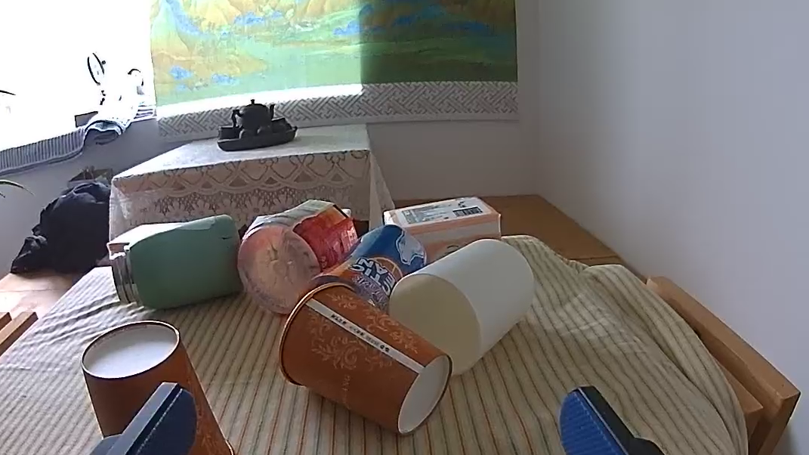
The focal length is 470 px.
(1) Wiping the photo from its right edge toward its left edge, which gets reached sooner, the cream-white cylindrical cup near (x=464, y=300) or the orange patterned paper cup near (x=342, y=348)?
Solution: the cream-white cylindrical cup
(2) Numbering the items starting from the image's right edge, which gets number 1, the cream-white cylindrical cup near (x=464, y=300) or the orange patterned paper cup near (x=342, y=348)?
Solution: the cream-white cylindrical cup
